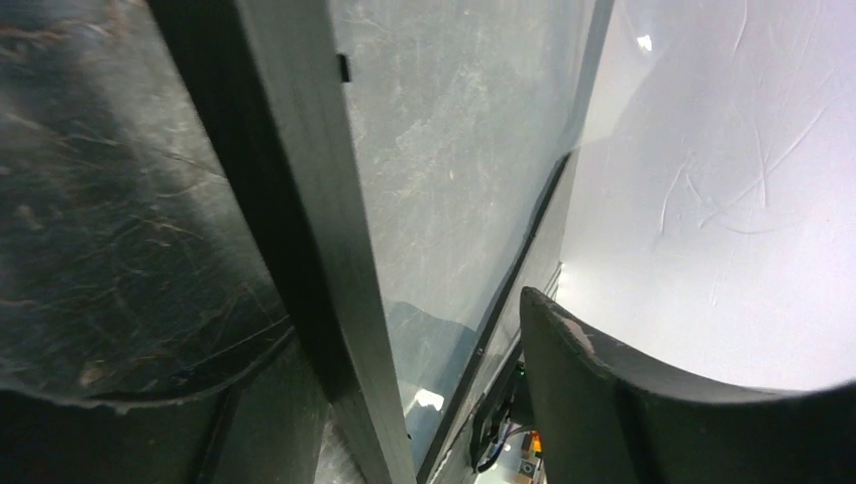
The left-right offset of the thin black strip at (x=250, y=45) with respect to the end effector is 1.0 inches left.
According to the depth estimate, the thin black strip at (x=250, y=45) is 2.4 inches from the camera.
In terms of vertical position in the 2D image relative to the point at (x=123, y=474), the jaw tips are further up.
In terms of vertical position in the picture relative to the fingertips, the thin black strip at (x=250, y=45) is further up.
